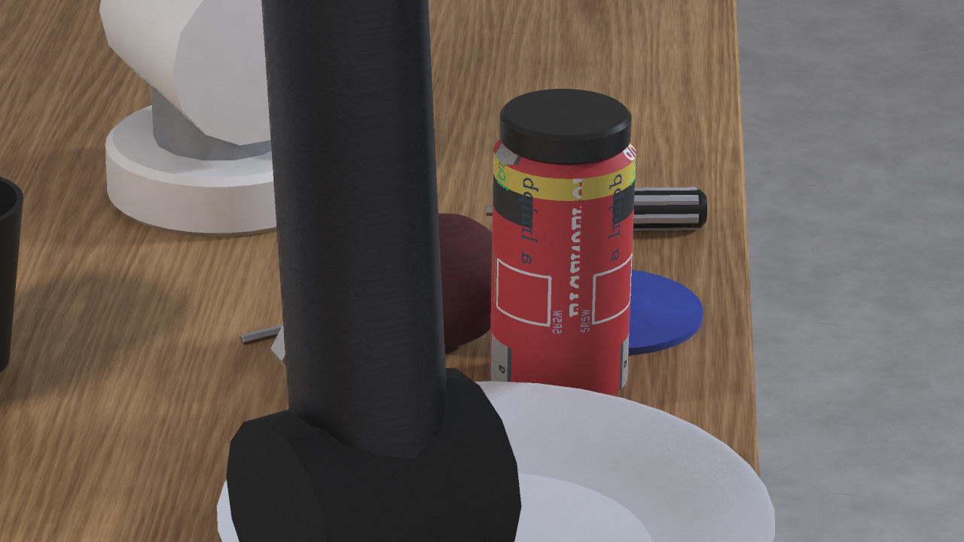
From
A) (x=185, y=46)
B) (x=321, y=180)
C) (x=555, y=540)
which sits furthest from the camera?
(x=185, y=46)

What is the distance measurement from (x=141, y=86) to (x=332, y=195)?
0.93m

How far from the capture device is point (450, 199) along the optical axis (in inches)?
66.59

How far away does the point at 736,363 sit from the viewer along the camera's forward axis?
4.962ft

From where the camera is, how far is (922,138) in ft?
11.73

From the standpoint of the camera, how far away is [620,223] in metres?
1.43

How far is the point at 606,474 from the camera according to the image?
1.39m

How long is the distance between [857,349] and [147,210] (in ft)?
5.03

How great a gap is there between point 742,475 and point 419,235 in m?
0.45

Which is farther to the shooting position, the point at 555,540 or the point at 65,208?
the point at 65,208

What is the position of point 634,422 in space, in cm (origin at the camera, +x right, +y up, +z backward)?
(7.1, -7.0, -141.0)

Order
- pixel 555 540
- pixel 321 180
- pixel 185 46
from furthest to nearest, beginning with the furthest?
pixel 185 46
pixel 555 540
pixel 321 180

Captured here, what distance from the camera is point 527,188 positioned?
1.41 m

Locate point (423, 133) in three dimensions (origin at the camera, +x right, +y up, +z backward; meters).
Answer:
(-0.018, 0.042, -0.930)

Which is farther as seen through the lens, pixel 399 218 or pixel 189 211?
pixel 189 211

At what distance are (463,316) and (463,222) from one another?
0.05 m

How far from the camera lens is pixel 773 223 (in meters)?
3.35

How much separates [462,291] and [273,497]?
52.7 centimetres

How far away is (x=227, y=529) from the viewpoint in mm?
1308

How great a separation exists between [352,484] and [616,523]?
42.6cm

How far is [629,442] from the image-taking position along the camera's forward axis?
1402 mm

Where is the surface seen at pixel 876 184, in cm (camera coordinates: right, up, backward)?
(44.6, 9.8, -344.9)
